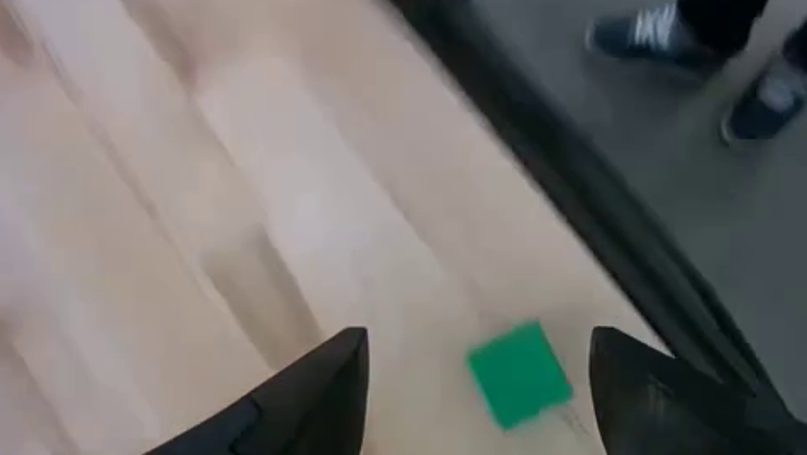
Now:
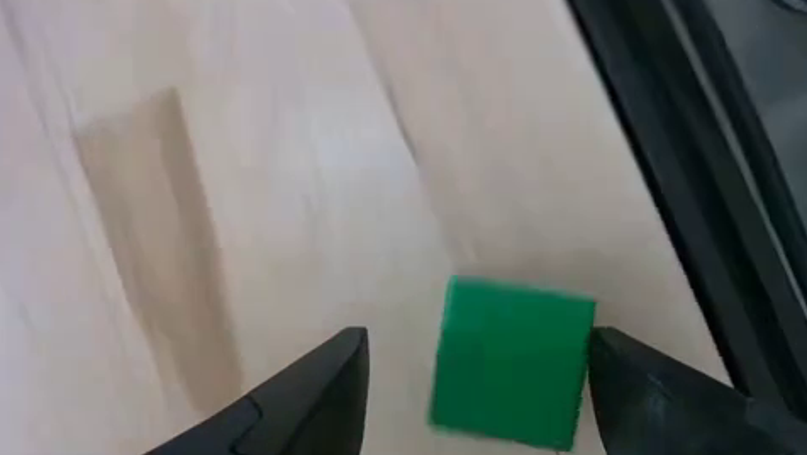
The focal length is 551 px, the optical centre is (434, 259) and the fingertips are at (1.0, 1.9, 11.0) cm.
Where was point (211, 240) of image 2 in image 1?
[310, 317]
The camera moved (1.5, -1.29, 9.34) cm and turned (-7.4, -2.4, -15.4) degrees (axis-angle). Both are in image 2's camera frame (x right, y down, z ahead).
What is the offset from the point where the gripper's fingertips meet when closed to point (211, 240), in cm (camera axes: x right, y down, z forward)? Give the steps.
In image 1: (310, 317)
Lens distortion: small
Without the rotation = (310, 317) rotated by (7.4, 2.4, 15.4) degrees = (333, 215)
Shift in x = 333 − 211 = 122 px
Pixels from centre = 333 − 434 = -101 px
Depth = (focal length × move right − pixels from centre × move ahead) ÷ shift = (551 × 1.5 − (-101) × 9.34) ÷ 122 = (826.5 − (-943.34)) ÷ 122 = 1769.84 ÷ 122 = 14.5 cm
Right of the camera = (x − centre x) × depth ÷ focal length = (211 − 434) × 14.5 ÷ 551 = -5.9 cm
Down from the camera = (y − centre y) × depth ÷ focal length = (240 − 259) × 14.5 ÷ 551 = -0.5 cm
From the fingertips = (right, down, depth) − fingertips = (-5.9, -0.5, 14.5) − (1.0, 1.9, 11.0) = (-6.9, -2.4, 3.5) cm
If I closed now, would that point be between the fingertips? no
